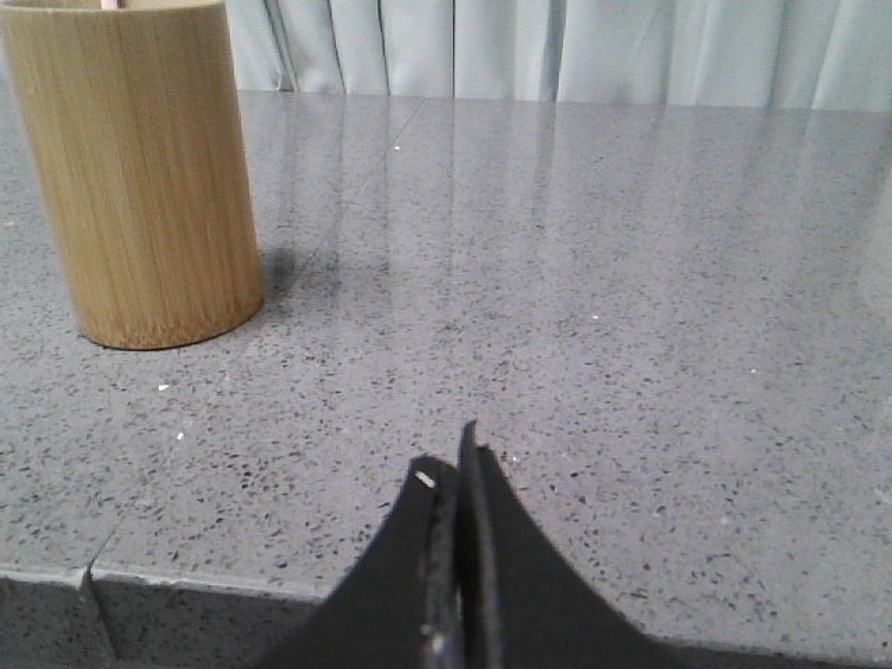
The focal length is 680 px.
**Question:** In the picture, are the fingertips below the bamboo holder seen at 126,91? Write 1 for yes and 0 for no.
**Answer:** 1.

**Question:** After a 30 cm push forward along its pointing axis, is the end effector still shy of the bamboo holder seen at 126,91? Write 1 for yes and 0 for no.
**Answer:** 0

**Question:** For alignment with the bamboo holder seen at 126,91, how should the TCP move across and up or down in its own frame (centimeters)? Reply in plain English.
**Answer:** To center the bamboo holder seen at 126,91 on the tool axis, the gripper moves 11.3 cm to the left and 6.0 cm up.

